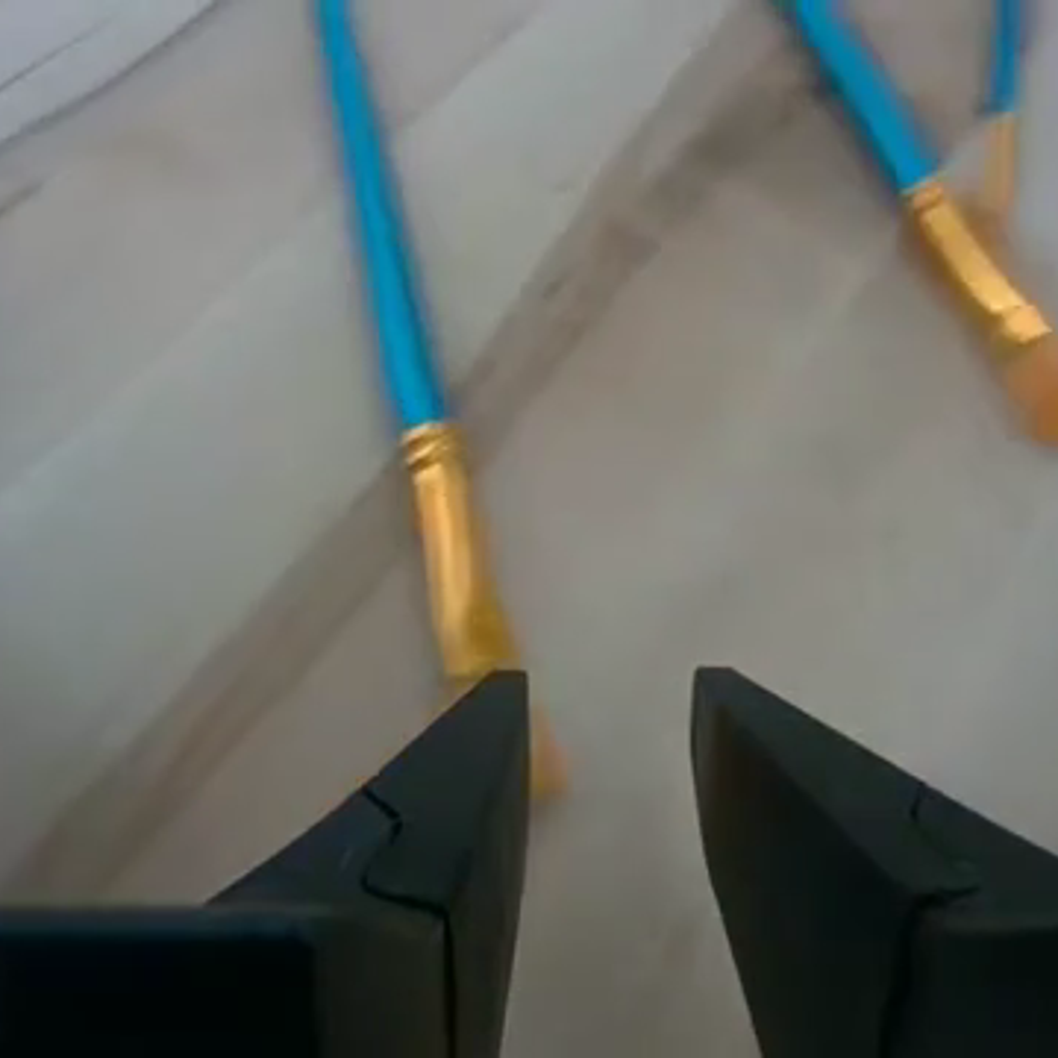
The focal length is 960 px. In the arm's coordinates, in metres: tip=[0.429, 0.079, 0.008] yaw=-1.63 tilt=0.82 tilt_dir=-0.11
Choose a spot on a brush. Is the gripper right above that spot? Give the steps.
Brush: at (477, 650)
Going straight down, the gripper lands at: (593, 755)
Error right in the image ≈ -0.017 m
Error up in the image ≈ 0.014 m
Image right, in the arm's axes = (cos(yaw), sin(yaw)) = (cos(-1.63), sin(-1.63)) = (-0.059, -0.998)
Image up, in the arm's axes = (-sin(yaw), cos(yaw)) = (0.998, -0.059)
Move = error right × image right + error up × image up = -0.017 × (-0.059, -0.998) + 0.014 × (0.998, -0.059) = (0.015, 0.016) m
Target = tip + move = (0.429, 0.079) + (0.015, 0.016) = (0.444, 0.095) m
Length of the move = √(0.015² + 0.016²) = 0.022 m
Lined up (within 0.02 m)? 0.022 ≥ 0.02, so no
